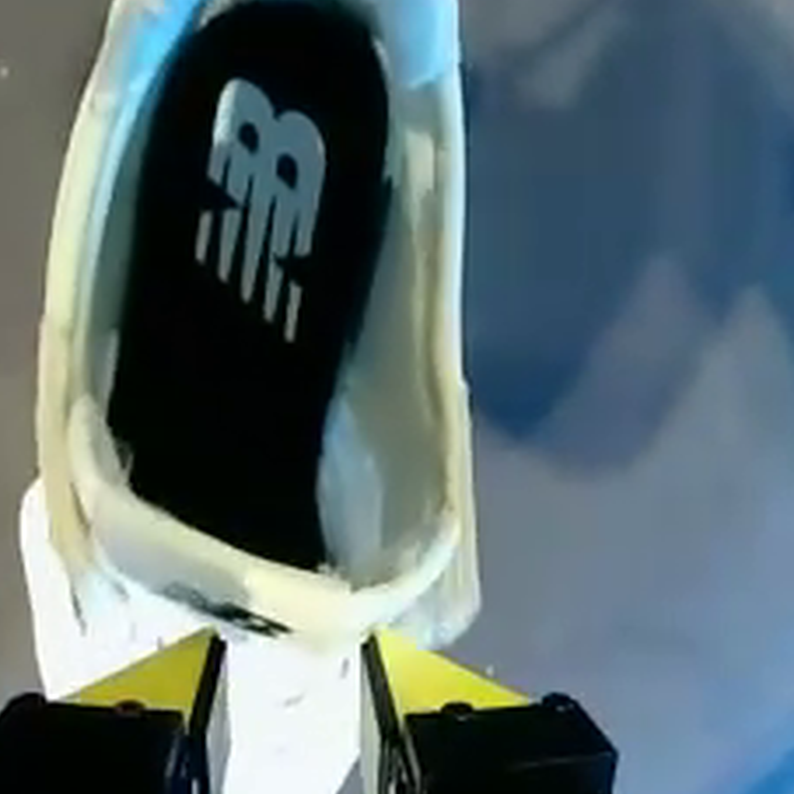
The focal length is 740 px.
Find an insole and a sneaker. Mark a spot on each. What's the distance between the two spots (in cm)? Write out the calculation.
Insole: pixel (267, 124), depth ≈ 16.6 cm
Sneaker: pixel (253, 386), depth ≈ 17.9 cm
Gap across the image ≈ 6.2 cm
Depth gap = 17.9 - 16.6 = 1.3 cm
Total distance = √(gap across the image² + depth gap²) = √(6.2² + 1.3²) = 6.3 cm
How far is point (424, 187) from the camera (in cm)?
12.6
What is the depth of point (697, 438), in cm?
25.3
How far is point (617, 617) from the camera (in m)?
0.271
